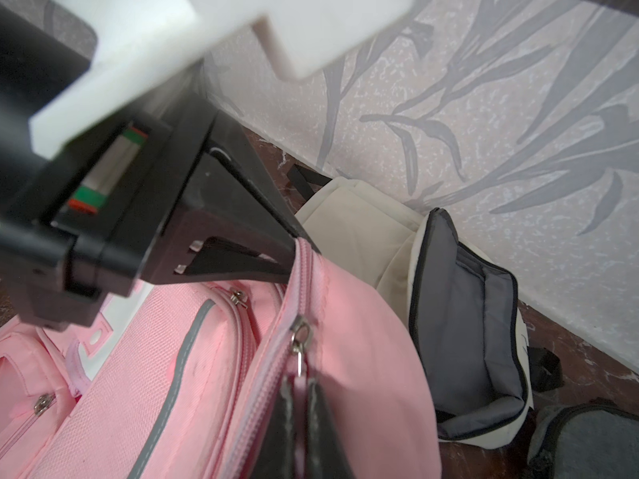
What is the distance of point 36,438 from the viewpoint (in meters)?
0.183

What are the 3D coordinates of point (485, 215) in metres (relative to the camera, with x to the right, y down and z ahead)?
(0.291, -0.040, 0.502)

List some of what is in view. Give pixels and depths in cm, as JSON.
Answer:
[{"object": "slider", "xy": [300, 331], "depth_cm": 9.6}]

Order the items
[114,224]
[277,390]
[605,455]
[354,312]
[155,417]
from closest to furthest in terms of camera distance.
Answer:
[114,224]
[277,390]
[354,312]
[155,417]
[605,455]

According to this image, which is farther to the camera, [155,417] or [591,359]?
[591,359]

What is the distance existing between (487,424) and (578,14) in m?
0.439

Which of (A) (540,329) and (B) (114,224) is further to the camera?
(A) (540,329)

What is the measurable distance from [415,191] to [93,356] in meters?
0.535

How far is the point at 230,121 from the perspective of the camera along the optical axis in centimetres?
10.4

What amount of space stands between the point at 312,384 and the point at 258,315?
57 millimetres

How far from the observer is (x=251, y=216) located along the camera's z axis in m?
0.099

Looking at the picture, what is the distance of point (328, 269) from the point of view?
0.394 feet

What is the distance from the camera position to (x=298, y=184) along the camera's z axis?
0.539m

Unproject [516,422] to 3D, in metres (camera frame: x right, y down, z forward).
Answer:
(0.234, 0.204, 0.341)

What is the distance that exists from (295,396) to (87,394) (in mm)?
182

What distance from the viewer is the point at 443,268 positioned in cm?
43.5

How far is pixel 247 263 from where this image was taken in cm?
12.6

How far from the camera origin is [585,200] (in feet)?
1.367
